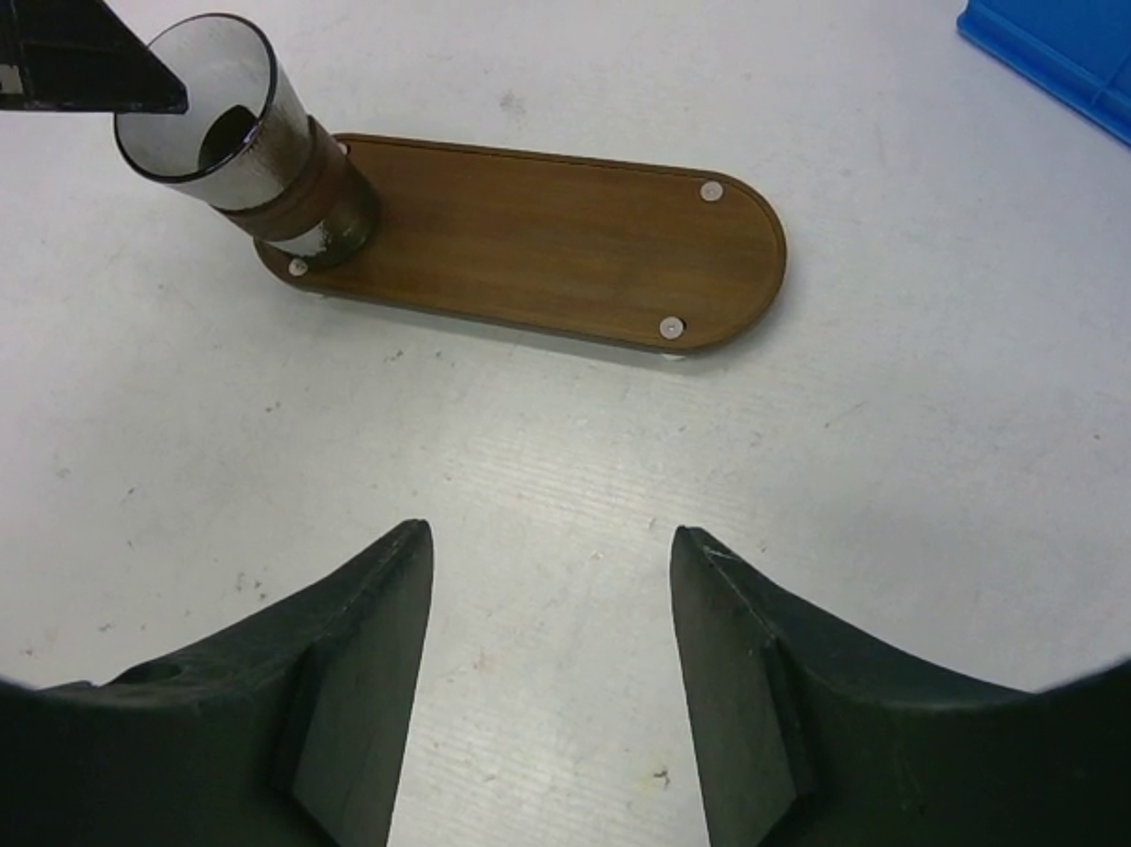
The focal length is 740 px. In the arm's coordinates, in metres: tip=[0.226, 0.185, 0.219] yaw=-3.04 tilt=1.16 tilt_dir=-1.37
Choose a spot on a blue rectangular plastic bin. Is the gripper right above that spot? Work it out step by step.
Blue rectangular plastic bin: at (1094, 51)
Going straight down, the gripper lands at: (658, 608)
Gap right in the picture ~ 0.220 m
Gap up in the picture ~ 0.254 m
Picture right, in the arm's axes = (cos(yaw), sin(yaw)) = (cos(-3.04), sin(-3.04)) = (-0.995, -0.101)
Picture up, in the arm's axes = (-sin(yaw), cos(yaw)) = (0.101, -0.995)
Move = gap right * picture right + gap up * picture up = 0.220 * (-0.995, -0.101) + 0.254 * (0.101, -0.995) = (-0.193, -0.275) m
Target = tip + move = (0.226, 0.185) + (-0.193, -0.275) = (0.033, -0.090) m
Distance to move = sqrt((-0.193)**2 + (-0.275)**2) = 0.336 m
Lined up (within 0.02 m)? 0.336 >= 0.02, so no
